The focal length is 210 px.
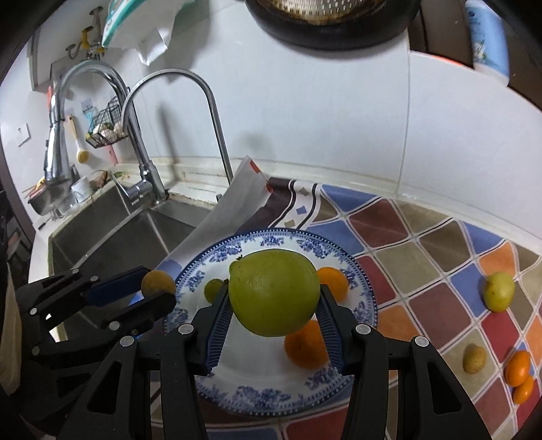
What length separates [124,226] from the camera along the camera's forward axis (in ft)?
1.320

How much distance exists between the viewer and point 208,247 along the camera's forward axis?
263 mm

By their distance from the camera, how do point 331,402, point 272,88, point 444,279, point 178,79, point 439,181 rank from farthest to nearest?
point 178,79, point 272,88, point 439,181, point 444,279, point 331,402

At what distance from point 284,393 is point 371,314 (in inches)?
4.07

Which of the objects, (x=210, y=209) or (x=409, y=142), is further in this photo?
(x=210, y=209)

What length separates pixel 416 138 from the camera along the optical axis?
0.639 ft

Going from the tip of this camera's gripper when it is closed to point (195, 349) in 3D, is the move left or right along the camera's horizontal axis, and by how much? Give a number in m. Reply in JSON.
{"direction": "left", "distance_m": 0.032}

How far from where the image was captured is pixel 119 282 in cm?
11.8

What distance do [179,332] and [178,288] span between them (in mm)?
160

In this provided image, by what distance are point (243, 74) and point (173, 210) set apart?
0.997 ft

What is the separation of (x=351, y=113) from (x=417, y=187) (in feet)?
0.440

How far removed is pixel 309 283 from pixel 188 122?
42.6 centimetres

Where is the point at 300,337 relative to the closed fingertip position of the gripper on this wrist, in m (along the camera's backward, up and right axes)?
(-0.011, -0.040, 0.019)

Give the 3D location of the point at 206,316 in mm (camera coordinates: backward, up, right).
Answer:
(-86, -38, -30)

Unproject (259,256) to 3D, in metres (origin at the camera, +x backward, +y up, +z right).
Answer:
(-0.105, -0.012, -0.007)

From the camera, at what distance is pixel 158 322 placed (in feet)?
0.643

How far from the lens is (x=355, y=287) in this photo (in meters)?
0.195

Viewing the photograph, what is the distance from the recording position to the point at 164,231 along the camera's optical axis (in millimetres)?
365

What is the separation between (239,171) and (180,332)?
0.800 feet

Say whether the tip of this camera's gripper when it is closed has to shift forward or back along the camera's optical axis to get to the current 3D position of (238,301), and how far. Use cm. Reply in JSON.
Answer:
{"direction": "back", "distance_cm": 3.0}

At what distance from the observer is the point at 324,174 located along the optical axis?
0.987 ft

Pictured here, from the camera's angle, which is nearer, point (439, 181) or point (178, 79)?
point (439, 181)

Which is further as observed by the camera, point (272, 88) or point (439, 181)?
point (272, 88)

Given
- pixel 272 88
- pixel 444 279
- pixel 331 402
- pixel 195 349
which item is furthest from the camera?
pixel 272 88

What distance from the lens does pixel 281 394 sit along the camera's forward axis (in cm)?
12.7

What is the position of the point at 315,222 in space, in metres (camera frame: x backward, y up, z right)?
(-0.295, 0.016, 0.059)

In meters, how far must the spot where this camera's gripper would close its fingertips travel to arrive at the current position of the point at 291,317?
0.036
